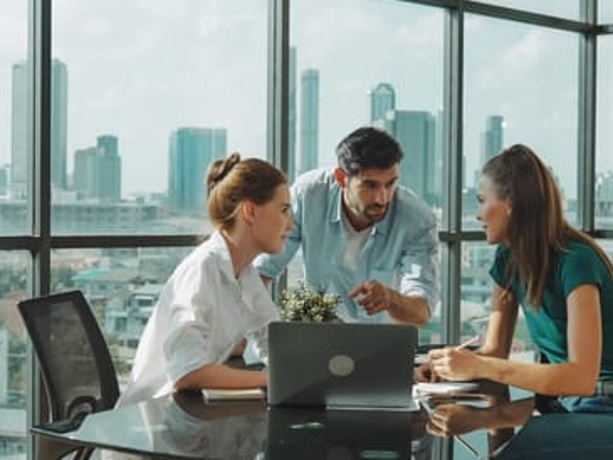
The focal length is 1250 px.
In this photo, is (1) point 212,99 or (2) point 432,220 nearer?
(2) point 432,220

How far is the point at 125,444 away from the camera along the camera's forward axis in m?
2.30

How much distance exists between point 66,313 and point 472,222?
3.38 meters

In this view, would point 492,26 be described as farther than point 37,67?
Yes

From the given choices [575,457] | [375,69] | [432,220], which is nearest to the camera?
[575,457]

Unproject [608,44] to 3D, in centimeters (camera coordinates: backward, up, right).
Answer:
(-700, 104, 170)

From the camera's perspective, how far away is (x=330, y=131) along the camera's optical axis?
18.2 feet

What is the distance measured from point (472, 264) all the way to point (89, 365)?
3.34 meters

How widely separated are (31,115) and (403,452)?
274 centimetres

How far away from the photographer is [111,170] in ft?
15.8

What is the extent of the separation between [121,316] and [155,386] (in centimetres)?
198

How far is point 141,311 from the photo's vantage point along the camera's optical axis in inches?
192

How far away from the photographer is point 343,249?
4068 millimetres

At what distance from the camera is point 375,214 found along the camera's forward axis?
3.86 meters

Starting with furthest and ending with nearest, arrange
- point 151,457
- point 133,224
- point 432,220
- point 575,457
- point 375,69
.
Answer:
point 375,69 → point 133,224 → point 432,220 → point 575,457 → point 151,457

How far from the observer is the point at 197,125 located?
5.07 meters

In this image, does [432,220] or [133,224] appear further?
[133,224]

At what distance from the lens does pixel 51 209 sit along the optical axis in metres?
4.62

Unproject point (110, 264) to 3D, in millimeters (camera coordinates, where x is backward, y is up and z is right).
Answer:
(-4770, -130, -743)

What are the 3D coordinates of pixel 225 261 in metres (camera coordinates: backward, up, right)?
(-3.02, -0.07, -0.19)

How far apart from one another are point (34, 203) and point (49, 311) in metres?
1.44

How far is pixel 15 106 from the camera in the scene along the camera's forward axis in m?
4.56

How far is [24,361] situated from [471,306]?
2.50 metres
